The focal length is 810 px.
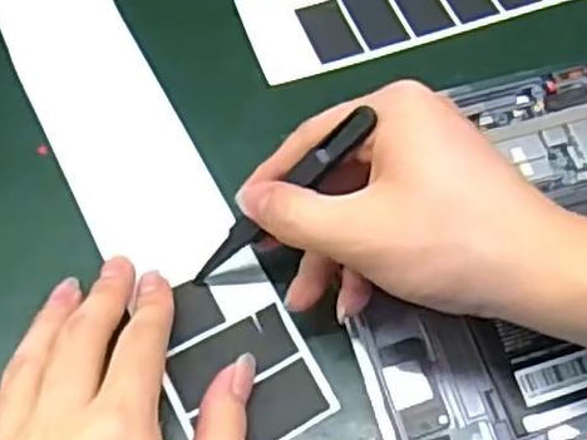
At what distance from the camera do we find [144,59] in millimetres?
408

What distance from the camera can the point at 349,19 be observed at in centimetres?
42.1

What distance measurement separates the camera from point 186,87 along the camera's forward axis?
39.9 cm

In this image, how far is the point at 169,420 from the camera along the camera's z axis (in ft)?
1.065

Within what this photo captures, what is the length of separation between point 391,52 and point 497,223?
170mm

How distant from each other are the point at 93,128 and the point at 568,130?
223 millimetres

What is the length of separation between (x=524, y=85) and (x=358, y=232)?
0.155 m

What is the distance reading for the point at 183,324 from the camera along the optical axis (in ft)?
1.132

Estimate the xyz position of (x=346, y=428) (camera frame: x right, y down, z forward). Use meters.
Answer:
(0.021, 0.082, 0.323)

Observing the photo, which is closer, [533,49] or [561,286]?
[561,286]

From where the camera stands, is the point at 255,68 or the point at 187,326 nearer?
the point at 187,326

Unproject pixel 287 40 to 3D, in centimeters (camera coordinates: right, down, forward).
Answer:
(-0.3, -9.2, 41.5)

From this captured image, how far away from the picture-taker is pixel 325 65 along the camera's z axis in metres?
0.408

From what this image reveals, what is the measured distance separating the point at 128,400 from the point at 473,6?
0.270 metres

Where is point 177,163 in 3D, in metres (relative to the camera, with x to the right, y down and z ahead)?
(-0.053, -0.026, 0.381)

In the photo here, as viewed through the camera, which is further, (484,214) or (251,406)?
(251,406)

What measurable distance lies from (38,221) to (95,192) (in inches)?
1.05

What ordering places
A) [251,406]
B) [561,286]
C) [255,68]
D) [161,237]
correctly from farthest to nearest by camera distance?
[255,68] > [161,237] > [251,406] > [561,286]

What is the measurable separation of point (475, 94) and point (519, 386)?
0.462 ft

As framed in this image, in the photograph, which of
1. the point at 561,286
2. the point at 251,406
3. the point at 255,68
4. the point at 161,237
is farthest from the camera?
the point at 255,68

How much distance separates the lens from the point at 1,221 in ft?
1.213

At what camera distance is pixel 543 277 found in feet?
0.868

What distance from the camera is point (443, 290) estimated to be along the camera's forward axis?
10.77 inches
